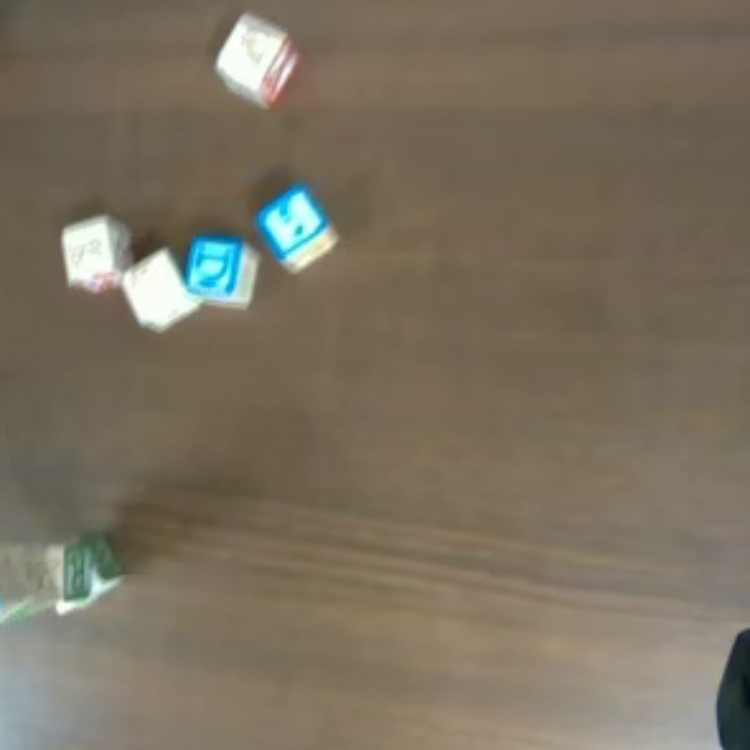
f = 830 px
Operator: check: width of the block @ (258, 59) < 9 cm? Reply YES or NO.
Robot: YES
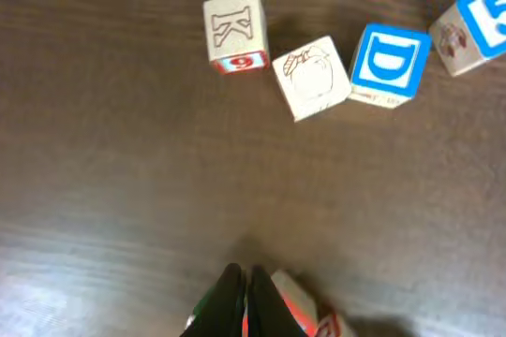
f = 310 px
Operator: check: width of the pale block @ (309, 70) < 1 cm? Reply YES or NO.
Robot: NO
